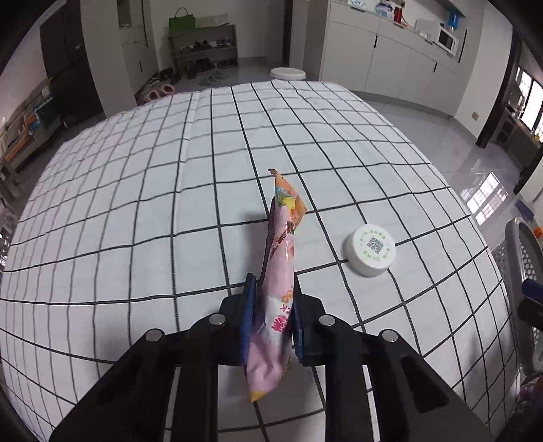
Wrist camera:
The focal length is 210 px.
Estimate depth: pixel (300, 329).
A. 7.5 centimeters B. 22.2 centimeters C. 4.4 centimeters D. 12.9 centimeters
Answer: A. 7.5 centimeters
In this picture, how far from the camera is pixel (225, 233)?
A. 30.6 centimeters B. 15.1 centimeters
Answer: B. 15.1 centimeters
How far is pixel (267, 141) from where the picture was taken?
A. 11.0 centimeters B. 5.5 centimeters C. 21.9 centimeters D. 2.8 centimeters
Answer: C. 21.9 centimeters
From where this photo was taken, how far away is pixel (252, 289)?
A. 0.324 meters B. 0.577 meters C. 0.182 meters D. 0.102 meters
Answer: D. 0.102 meters
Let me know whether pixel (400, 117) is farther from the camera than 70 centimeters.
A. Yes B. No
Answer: A. Yes
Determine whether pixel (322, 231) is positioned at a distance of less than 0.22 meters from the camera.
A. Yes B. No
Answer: A. Yes
